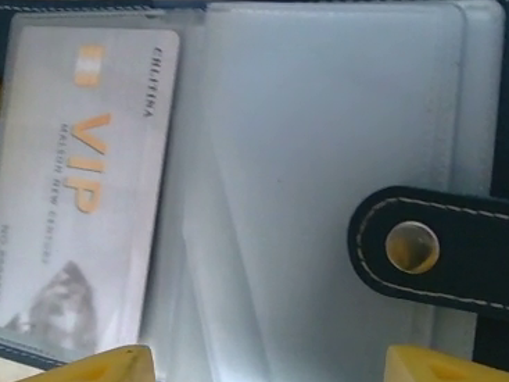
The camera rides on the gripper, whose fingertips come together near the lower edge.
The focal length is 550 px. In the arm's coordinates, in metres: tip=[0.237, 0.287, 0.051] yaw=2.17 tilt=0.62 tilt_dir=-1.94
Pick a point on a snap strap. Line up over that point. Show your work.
Snap strap: pixel (475, 250)
Spot straight below the gripper: (313, 335)
Offset right in the picture ≈ 0.034 m
Offset up in the picture ≈ 0.021 m
Picture right, in the arm's axes = (cos(yaw), sin(yaw)) = (cos(2.17), sin(2.17)) = (-0.564, 0.826)
Picture up, in the arm's axes = (-sin(yaw), cos(yaw)) = (-0.826, -0.564)
Move = offset right × picture right + offset up × picture up = 0.034 × (-0.564, 0.826) + 0.021 × (-0.826, -0.564) = (-0.037, 0.016) m
Goal = tip + move = (0.237, 0.287) + (-0.037, 0.016) = (0.200, 0.303) m
Length of the move = √((-0.037)² + 0.016²) = 0.040 m
Lined up to begin with (within 0.02 m)? 0.040 ≥ 0.02, so no
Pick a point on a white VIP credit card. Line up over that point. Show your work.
White VIP credit card: pixel (79, 222)
Spot straight below the gripper: (313, 335)
Offset right in the picture ≈ -0.064 m
Offset up in the picture ≈ 0.023 m
Picture right, in the arm's axes = (cos(yaw), sin(yaw)) = (cos(2.17), sin(2.17)) = (-0.564, 0.826)
Picture up, in the arm's axes = (-sin(yaw), cos(yaw)) = (-0.826, -0.564)
Move = offset right × picture right + offset up × picture up = -0.064 × (-0.564, 0.826) + 0.023 × (-0.826, -0.564) = (0.017, -0.066) m
Goal = tip + move = (0.237, 0.287) + (0.017, -0.066) = (0.254, 0.221) m
Length of the move = √(0.017² + (-0.066)²) = 0.068 m
Lined up to begin with (within 0.02 m)? 0.068 ≥ 0.02, so no
